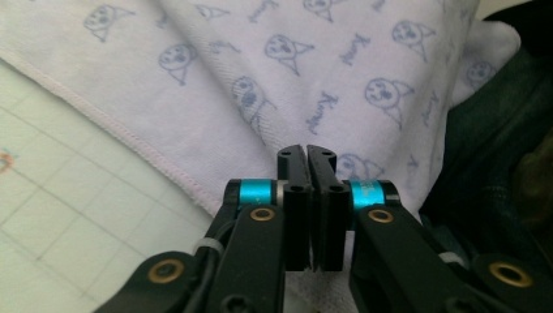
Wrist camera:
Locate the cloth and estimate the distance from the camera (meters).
(274,72), 0.143 m

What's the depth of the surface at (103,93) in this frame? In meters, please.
0.143 m

